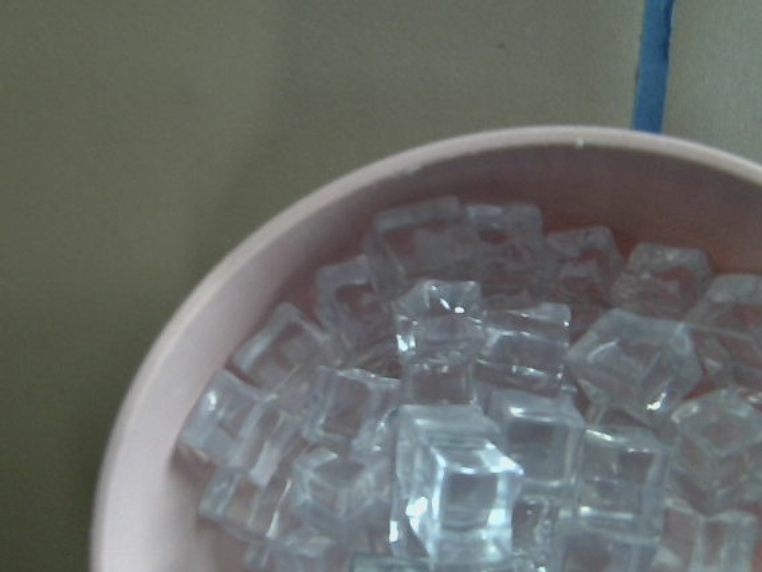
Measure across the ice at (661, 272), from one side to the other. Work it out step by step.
True span ≈ 1.9 cm
Edges: (657, 315), (665, 246)
Apparent span = √((665 − 657)² + (315 − 246)²) = 69 px
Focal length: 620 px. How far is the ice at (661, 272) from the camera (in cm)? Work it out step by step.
Depth = focal length × true span ÷ apparent span = 620 × 1.9 ÷ 69 = 17.1 cm
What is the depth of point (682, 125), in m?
0.212
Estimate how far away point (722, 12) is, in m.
0.206
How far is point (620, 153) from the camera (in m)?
0.121
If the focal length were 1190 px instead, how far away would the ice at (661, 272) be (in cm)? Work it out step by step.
Depth = focal length × true span ÷ apparent span = 1190 × 1.9 ÷ 69 = 32.8 cm
